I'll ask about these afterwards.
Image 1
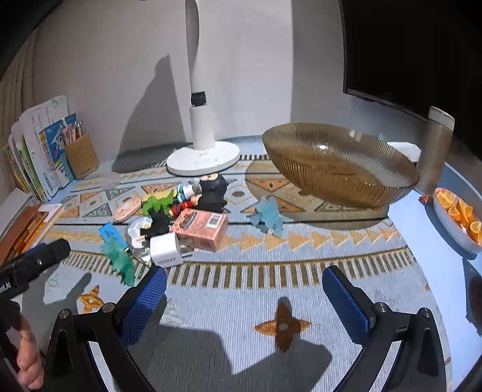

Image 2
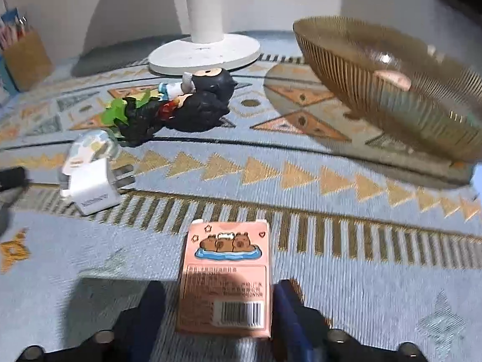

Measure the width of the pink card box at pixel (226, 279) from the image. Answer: 4.1 cm.
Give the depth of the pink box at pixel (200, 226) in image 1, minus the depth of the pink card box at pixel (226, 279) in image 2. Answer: 8.8 cm.
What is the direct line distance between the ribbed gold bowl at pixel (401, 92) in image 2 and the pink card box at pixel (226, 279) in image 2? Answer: 14.8 cm.
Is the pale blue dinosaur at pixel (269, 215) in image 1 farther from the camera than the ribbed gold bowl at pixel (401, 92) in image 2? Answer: Yep.
